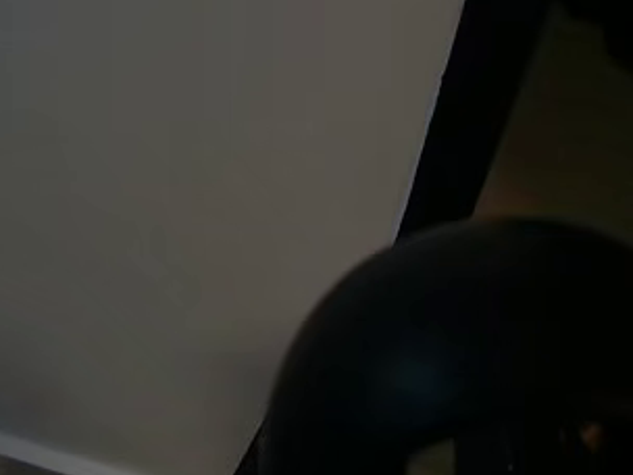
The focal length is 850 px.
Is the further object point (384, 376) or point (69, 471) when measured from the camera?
point (69, 471)

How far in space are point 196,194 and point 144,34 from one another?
0.087 metres

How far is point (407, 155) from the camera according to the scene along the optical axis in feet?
1.192

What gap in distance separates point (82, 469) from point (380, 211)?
368mm

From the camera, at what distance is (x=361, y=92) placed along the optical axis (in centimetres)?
34.7

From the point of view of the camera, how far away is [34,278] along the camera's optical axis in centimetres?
48.9

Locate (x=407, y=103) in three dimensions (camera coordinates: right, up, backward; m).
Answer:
(0.037, 0.055, -0.346)

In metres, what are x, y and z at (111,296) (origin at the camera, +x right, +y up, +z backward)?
(-0.117, -0.033, -0.483)

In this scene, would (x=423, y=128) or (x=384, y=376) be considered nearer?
(x=384, y=376)

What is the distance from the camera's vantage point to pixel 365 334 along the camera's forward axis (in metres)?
0.053

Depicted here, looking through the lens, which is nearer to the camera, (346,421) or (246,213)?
(346,421)

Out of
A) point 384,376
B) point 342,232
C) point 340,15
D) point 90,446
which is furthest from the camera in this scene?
point 90,446

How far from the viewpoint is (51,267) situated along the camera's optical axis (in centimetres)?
47.9

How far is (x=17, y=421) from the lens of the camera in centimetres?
61.7

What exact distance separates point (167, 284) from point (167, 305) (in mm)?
18

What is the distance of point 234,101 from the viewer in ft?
1.206

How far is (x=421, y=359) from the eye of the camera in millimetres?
52

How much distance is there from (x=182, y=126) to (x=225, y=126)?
22 millimetres

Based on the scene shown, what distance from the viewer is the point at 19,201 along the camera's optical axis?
0.447 metres

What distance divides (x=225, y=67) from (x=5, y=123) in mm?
127

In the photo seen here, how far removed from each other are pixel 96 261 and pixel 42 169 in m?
0.064

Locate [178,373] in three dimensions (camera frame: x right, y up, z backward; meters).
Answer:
(-0.085, -0.083, -0.520)

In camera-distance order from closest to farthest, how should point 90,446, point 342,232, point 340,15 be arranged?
1. point 340,15
2. point 342,232
3. point 90,446
